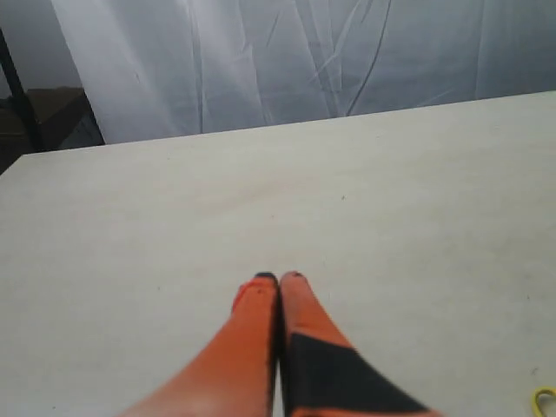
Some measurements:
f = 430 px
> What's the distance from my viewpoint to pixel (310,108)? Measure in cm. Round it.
82
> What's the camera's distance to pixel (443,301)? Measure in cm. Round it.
35
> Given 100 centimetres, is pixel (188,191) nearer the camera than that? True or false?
True.
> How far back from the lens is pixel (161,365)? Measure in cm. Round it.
33
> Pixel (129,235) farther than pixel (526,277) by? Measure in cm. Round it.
12
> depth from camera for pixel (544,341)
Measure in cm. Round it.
30
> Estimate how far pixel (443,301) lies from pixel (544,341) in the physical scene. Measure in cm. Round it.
7
